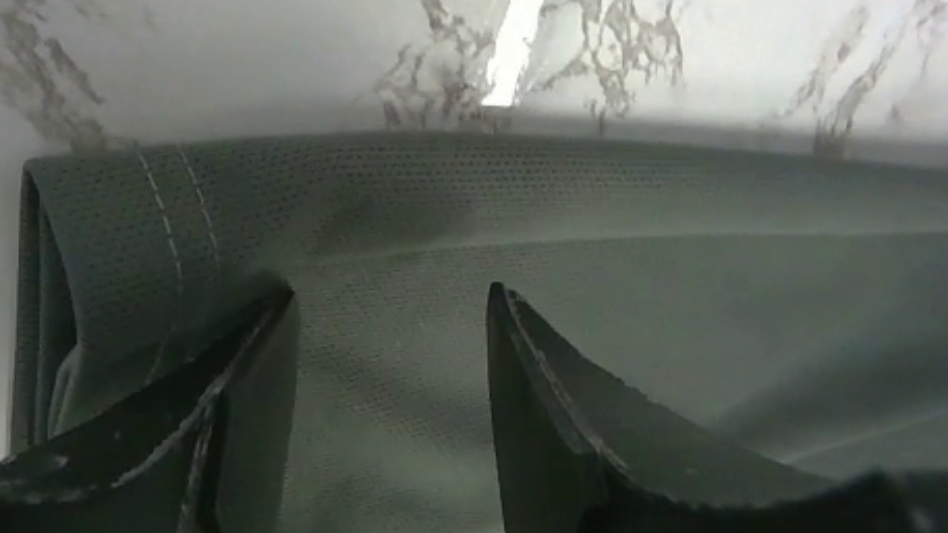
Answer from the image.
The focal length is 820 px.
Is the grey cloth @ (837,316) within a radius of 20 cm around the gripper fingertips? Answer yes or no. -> yes
